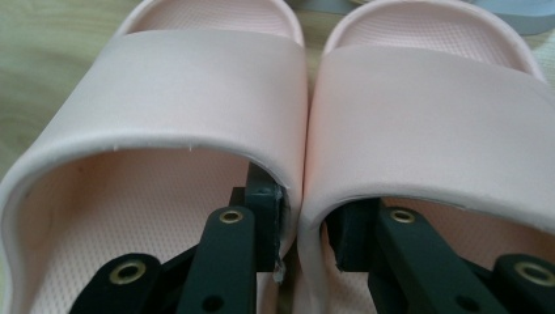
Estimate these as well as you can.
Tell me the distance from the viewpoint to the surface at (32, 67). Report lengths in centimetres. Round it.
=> 25
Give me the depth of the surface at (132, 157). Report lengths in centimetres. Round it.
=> 16
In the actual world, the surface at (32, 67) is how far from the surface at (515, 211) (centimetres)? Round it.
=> 34
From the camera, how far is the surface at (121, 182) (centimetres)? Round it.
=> 15
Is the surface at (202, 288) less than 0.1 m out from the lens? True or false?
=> true
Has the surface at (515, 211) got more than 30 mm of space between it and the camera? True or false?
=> true
